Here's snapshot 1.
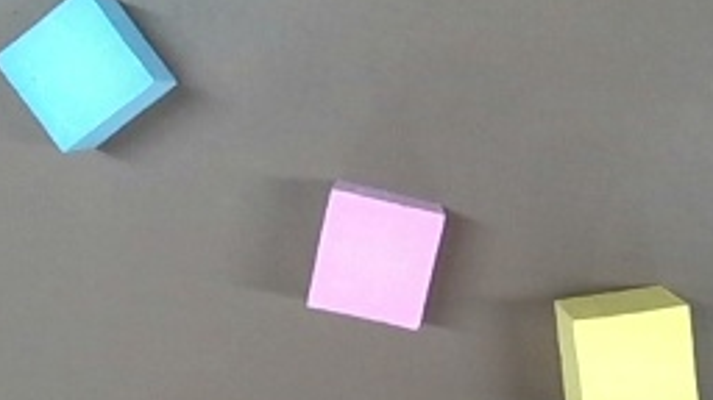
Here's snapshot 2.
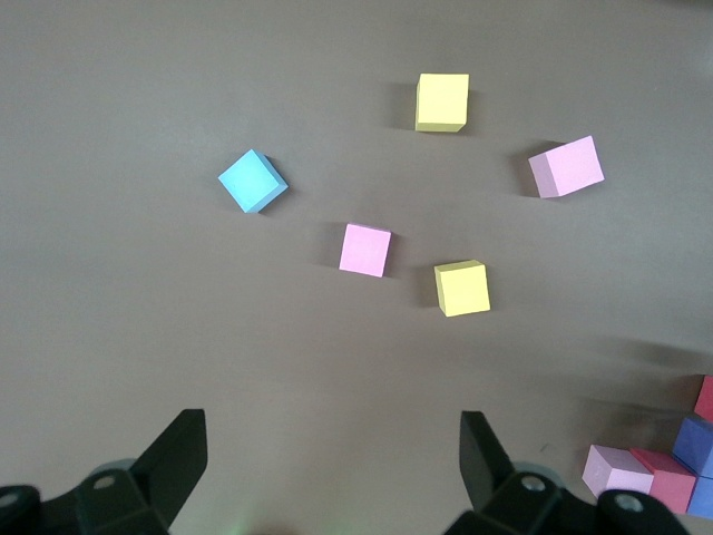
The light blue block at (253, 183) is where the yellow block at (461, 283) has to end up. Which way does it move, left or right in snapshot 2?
Left.
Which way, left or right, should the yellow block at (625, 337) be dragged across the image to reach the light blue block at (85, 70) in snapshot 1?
Left.
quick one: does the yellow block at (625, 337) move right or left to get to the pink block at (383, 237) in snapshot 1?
Left.
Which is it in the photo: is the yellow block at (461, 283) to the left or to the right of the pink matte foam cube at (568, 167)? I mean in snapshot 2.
Left.
